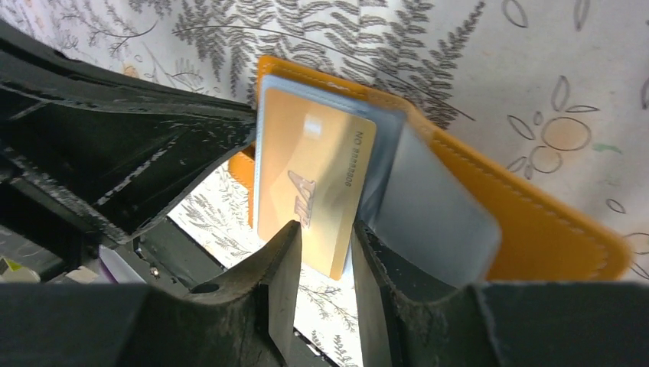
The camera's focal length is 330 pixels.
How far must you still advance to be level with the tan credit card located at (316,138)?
2.6 centimeters
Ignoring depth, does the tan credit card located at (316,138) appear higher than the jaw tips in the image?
yes
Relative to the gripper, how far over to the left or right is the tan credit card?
left by 0.4 centimeters
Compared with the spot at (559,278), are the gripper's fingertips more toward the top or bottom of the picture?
top
